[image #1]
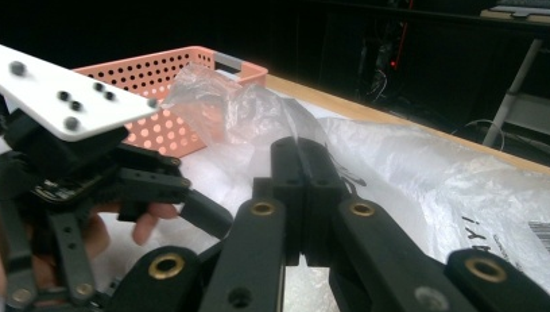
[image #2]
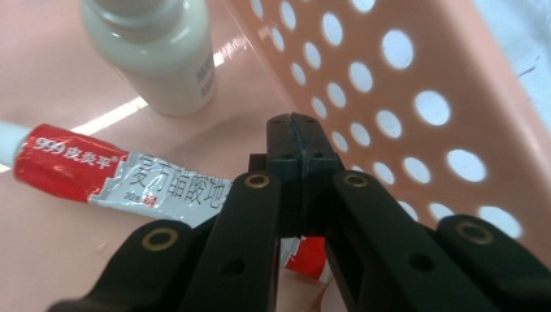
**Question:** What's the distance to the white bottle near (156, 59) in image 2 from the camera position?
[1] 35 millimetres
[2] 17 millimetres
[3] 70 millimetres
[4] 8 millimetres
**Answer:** 3

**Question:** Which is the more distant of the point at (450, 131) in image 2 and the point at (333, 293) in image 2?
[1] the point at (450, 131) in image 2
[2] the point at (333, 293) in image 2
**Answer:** 2

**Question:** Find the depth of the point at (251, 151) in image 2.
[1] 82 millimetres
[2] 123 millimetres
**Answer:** 2

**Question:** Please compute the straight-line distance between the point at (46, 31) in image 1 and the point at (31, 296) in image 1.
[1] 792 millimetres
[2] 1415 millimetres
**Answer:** 1

